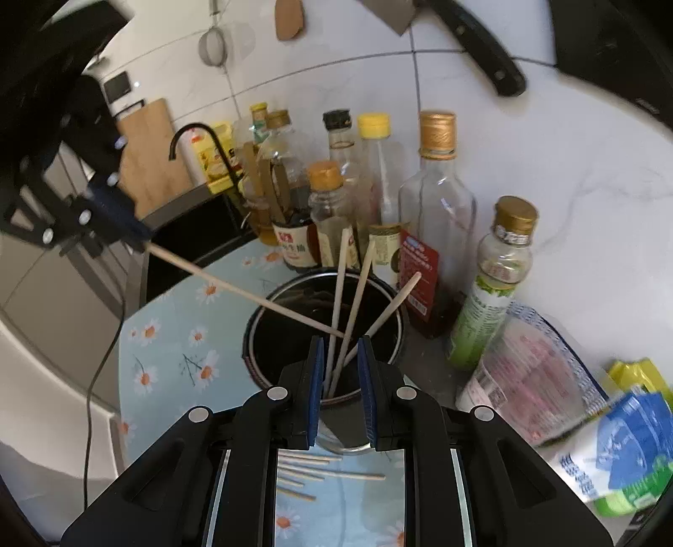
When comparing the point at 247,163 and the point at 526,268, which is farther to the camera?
the point at 247,163

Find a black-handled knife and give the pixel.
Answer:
(484, 46)

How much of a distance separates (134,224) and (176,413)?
0.289 m

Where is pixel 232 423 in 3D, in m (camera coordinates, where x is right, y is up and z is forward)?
(-0.032, -0.044, 0.067)

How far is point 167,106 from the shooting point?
0.576 meters

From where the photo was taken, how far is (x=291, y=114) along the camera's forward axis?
0.433 meters

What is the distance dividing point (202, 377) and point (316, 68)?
48.5cm

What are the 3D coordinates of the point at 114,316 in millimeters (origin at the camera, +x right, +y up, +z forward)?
(-1189, -198, 1001)

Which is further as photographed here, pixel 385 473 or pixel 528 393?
pixel 385 473

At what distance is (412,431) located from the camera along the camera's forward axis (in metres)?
0.061

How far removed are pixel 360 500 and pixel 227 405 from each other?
202 millimetres

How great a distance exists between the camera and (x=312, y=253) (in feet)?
1.329

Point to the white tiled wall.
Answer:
(568, 168)

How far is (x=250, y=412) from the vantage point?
0.217 feet

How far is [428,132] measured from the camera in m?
0.167

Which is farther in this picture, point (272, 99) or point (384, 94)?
point (272, 99)

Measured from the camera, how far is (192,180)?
772mm

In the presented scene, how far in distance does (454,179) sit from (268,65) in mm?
471

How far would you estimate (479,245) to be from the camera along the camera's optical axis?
0.188 m
